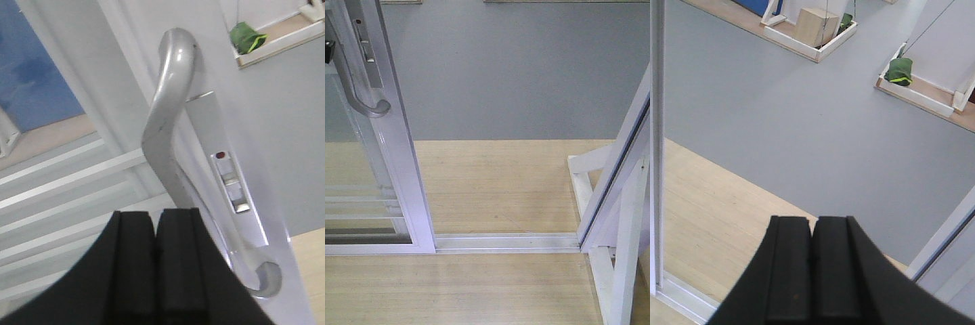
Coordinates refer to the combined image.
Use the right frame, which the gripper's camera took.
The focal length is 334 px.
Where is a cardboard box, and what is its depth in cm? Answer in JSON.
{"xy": [816, 26], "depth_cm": 275.1}
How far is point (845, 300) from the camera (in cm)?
7.7
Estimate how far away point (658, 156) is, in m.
0.709
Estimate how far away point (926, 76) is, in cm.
310.8
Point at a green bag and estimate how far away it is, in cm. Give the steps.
Location: (901, 69)
Endpoints: (887, 70), (910, 72)
Apparent size = √((910 - 887)² + (72 - 70)²) = 23 px
Real size ≈ 19.1 cm
Distance = focal length × real size / apparent size = 334 × 19.1 / 23 = 277.4 cm
